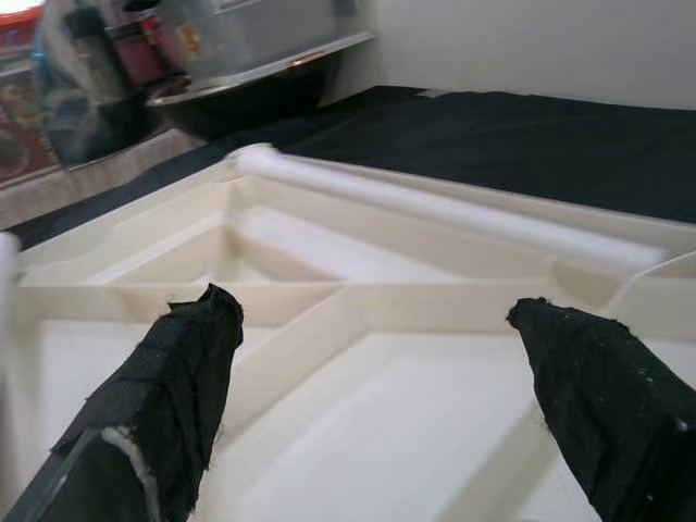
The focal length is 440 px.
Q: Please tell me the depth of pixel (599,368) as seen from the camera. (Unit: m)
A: Approx. 0.072 meters.
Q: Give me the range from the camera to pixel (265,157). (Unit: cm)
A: Approx. 47.2 centimeters.
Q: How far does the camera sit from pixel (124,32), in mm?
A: Approx. 942 millimeters.
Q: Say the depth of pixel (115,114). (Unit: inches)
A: Approx. 36.9 inches.
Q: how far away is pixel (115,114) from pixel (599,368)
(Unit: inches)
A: Approx. 42.3 inches.
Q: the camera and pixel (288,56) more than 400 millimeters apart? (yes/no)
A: Yes.
